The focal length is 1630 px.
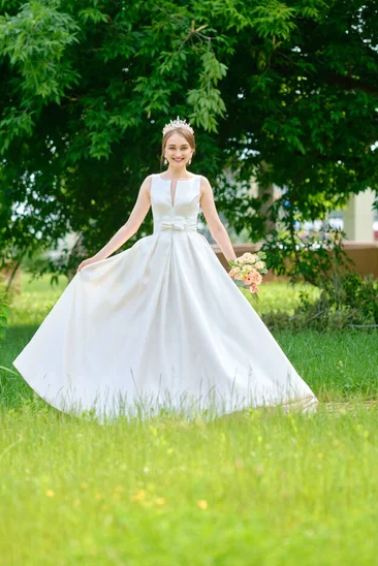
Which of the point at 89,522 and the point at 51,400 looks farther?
the point at 51,400

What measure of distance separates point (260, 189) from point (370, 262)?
56.0ft

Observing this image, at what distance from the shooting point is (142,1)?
54.5 ft

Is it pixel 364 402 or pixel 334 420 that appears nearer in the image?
pixel 334 420

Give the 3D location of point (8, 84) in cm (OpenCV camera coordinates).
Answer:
(-213, -235, 1931)

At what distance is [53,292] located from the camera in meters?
46.2

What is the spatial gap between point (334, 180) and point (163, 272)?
35.4 feet

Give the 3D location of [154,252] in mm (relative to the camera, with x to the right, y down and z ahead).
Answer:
(-228, -201, 10763)

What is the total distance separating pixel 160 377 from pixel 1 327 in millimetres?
2130

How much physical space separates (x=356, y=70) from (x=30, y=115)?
187 inches

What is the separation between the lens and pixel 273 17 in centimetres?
1622

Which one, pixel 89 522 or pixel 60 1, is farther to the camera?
pixel 60 1

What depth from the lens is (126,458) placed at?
752 cm

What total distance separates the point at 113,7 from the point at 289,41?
2.10 metres

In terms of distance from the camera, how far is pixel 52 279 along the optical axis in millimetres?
22703

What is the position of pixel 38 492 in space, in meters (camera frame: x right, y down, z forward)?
(-0.61, 0.85, 6.64)

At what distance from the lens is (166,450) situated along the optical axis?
25.0 ft

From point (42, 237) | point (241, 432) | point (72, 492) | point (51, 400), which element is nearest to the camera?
point (72, 492)

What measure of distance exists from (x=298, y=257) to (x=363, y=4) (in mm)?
3432

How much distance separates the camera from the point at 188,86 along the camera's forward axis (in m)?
17.6

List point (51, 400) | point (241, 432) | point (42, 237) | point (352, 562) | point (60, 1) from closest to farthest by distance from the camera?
point (352, 562)
point (241, 432)
point (51, 400)
point (60, 1)
point (42, 237)

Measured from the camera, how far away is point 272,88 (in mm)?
19719

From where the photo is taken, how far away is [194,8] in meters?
16.6
